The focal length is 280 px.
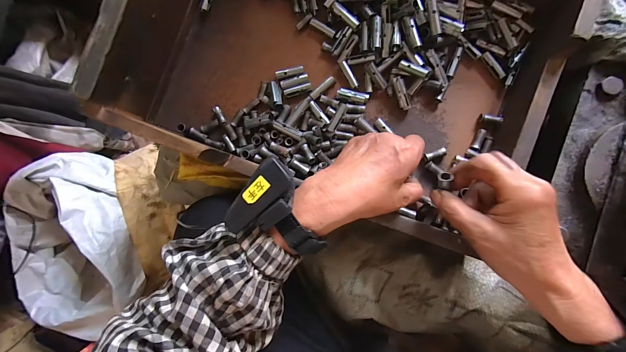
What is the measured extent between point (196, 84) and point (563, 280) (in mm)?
443

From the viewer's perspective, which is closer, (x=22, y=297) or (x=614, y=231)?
(x=614, y=231)

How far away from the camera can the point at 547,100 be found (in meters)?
0.286

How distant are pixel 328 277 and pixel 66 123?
742mm

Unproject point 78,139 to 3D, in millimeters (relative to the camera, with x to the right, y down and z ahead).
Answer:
(-594, -93, 719)

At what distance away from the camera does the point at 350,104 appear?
0.356 meters

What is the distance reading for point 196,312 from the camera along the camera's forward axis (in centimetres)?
23.8

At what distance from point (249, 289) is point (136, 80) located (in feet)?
0.923

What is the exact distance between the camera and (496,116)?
34.4 cm

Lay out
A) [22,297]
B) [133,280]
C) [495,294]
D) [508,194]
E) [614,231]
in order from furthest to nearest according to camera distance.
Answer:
[22,297] → [133,280] → [495,294] → [614,231] → [508,194]

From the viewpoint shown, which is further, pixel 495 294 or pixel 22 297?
pixel 22 297

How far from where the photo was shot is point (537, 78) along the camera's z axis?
296mm

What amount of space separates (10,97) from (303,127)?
664mm

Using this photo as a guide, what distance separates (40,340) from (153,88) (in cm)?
86.2

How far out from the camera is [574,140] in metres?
0.303

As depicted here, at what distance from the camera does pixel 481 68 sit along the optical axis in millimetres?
346

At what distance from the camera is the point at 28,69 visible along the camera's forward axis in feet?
2.281

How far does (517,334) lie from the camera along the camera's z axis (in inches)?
12.65

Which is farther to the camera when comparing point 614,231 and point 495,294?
point 495,294

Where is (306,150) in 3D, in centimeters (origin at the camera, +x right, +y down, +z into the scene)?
(-0.7, -3.2, 34.8)

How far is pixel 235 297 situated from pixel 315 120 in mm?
222

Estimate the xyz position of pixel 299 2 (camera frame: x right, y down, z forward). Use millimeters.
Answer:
(-18, -226, 371)

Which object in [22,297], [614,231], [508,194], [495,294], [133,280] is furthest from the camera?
[22,297]
